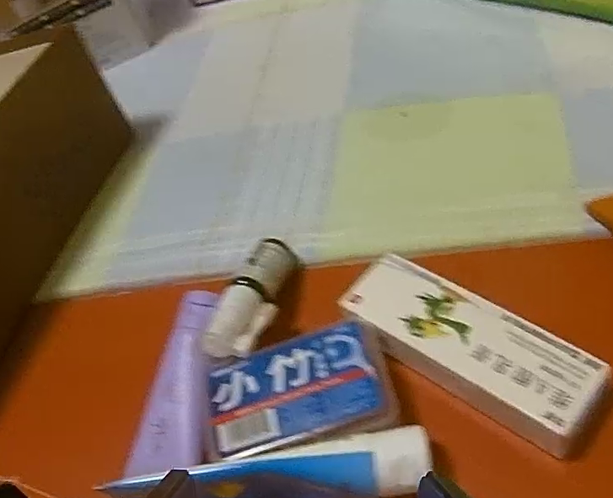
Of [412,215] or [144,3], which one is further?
[144,3]

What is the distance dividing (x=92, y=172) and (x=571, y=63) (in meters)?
0.362

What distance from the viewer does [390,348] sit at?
29.2 centimetres

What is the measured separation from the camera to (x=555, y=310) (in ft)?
0.955

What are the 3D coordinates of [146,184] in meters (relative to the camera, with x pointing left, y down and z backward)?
(0.119, -0.049, -0.460)

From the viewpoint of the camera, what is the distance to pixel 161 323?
1.198 ft

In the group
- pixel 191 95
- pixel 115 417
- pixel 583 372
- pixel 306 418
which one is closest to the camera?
pixel 583 372

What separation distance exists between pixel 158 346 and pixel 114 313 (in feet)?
0.160

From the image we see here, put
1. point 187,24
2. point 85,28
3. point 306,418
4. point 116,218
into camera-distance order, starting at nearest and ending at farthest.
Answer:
1. point 306,418
2. point 116,218
3. point 85,28
4. point 187,24

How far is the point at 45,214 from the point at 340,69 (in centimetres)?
24.7

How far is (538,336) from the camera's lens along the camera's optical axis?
0.842 feet

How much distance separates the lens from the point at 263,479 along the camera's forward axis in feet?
0.811

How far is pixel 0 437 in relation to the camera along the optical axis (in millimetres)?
346

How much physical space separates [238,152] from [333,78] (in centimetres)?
9.7

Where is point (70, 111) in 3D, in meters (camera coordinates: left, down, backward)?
(0.173, -0.105, -0.438)

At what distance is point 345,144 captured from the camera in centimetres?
41.8

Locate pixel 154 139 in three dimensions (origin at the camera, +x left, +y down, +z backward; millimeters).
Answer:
(122, -91, -498)

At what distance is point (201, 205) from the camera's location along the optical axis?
1.387ft

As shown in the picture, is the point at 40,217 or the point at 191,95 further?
the point at 191,95

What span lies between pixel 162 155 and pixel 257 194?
11.0cm

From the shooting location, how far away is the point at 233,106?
0.491m

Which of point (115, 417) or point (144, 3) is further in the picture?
point (144, 3)

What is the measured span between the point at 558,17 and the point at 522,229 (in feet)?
0.748
